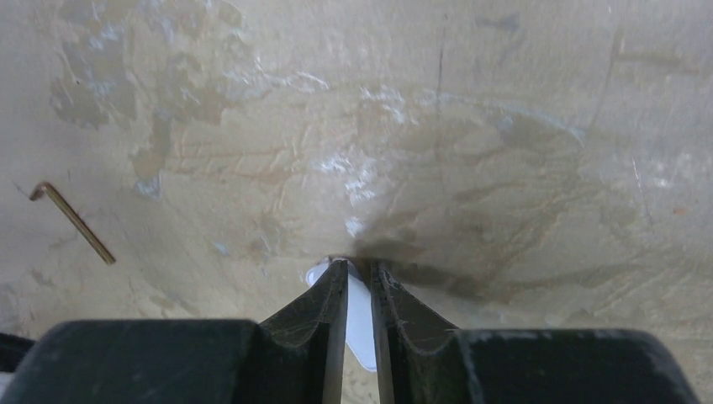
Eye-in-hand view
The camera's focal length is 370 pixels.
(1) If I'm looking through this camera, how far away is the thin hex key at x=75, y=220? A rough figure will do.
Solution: Around 21cm
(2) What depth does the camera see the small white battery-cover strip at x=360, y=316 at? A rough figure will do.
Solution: Around 16cm
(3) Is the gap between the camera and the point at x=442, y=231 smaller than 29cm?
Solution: Yes
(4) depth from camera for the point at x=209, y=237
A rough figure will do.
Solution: Around 18cm
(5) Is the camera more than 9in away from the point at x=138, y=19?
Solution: No
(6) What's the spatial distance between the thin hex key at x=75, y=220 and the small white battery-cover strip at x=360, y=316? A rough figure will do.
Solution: Around 18cm
